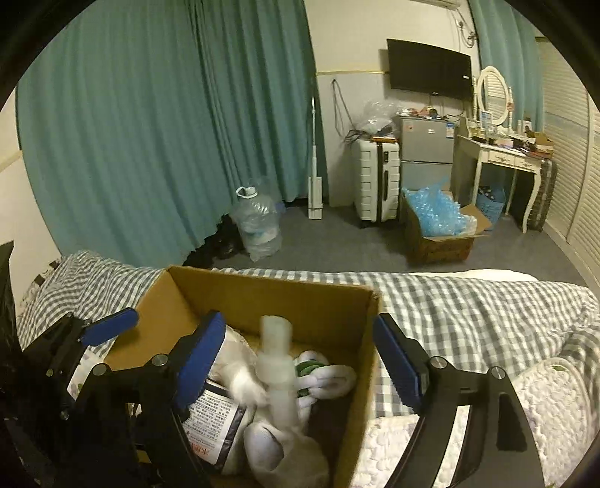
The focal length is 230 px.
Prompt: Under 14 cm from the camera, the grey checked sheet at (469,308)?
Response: no

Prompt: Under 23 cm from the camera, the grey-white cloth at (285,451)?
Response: yes

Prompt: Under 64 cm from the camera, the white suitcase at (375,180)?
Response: no

